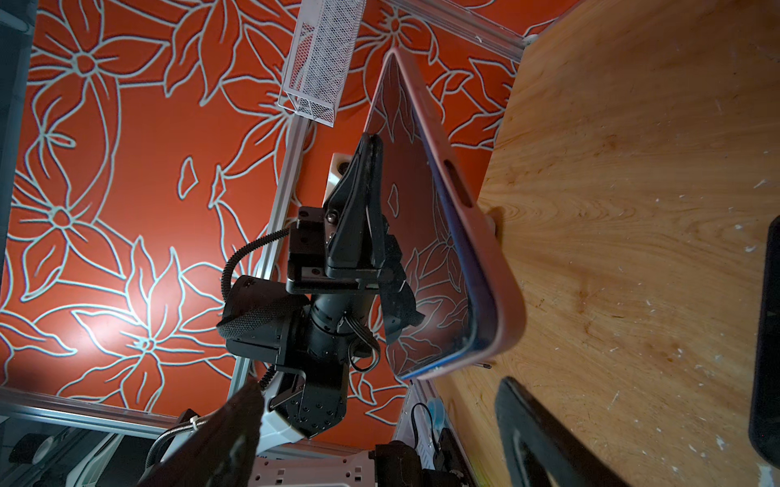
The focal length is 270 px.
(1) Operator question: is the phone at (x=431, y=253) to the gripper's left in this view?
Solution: nope
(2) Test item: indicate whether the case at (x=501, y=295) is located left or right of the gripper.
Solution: right
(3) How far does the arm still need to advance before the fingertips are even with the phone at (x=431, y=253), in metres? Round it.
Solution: 0.03
